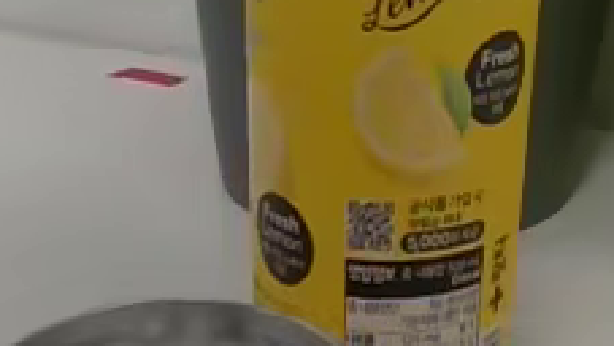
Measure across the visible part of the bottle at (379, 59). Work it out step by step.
True span ≈ 5.9 cm
Opposite edges: (250, 59), (534, 59)
Span in the image = 534 - 250 = 284 px
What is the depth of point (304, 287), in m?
0.23
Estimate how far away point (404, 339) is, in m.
0.23
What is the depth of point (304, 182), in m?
0.22
